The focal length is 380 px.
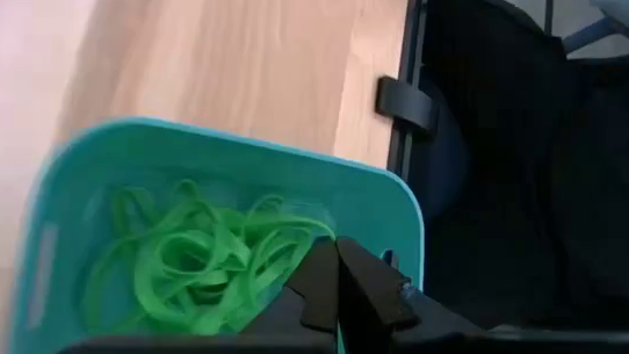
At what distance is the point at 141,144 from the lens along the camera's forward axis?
13.5cm

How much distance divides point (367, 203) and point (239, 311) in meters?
0.082

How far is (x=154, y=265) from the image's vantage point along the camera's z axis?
6.01 inches

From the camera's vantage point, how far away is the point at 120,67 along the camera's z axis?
0.564 feet

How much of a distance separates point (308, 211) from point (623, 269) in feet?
1.766

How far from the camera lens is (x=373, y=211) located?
0.195m

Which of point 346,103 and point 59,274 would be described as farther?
point 346,103

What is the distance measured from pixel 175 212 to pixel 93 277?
0.043 meters

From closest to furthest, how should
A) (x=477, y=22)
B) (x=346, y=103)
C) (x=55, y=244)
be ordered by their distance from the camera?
(x=55, y=244) → (x=346, y=103) → (x=477, y=22)

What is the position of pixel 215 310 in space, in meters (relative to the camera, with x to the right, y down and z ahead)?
(-0.046, 0.061, 0.168)

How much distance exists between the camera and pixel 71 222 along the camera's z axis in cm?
14.5

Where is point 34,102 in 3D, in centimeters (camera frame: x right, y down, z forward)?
(-11.8, -3.1, 15.2)

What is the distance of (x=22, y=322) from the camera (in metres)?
0.098

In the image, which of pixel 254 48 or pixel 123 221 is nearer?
pixel 123 221

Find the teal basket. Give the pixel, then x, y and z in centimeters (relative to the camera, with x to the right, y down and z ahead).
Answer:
[49, 246], at (-8.5, 2.2, 11.4)

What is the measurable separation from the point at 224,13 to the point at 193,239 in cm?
12.4

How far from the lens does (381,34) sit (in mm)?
266

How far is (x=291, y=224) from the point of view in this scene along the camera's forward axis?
19.2cm
